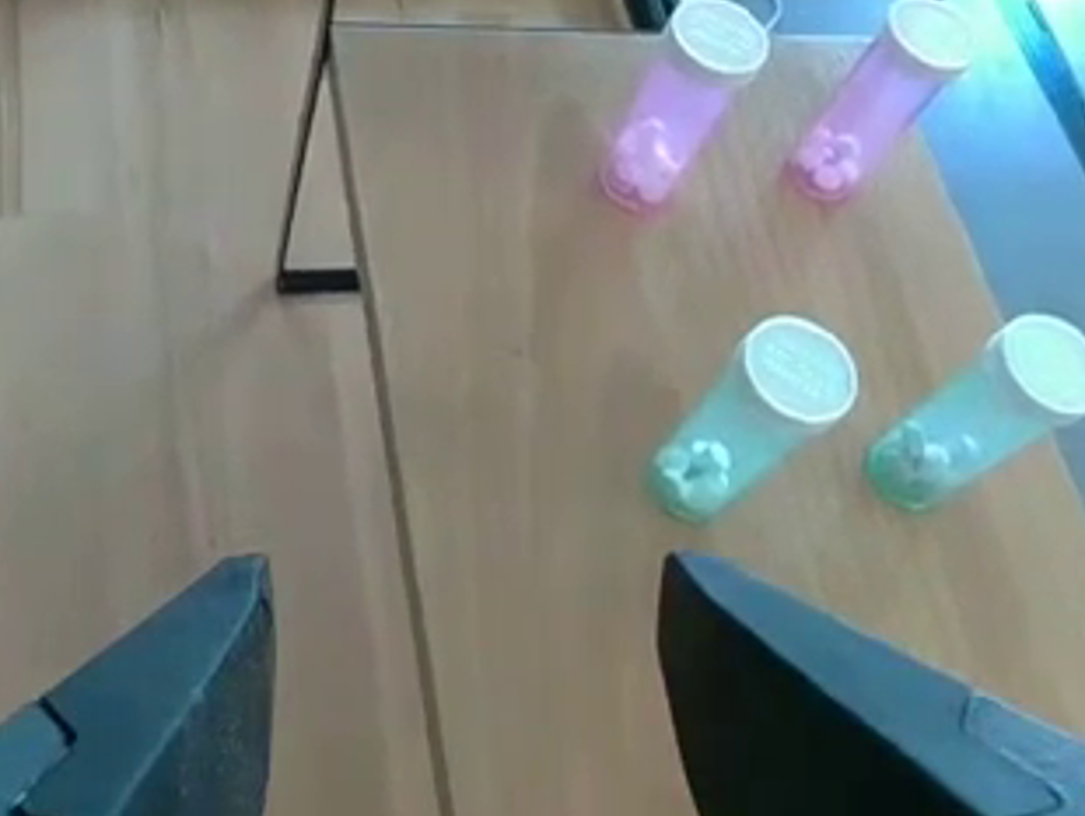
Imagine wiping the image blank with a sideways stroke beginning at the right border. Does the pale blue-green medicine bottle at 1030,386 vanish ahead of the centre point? yes
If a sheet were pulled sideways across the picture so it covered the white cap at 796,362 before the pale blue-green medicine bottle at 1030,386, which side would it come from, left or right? left
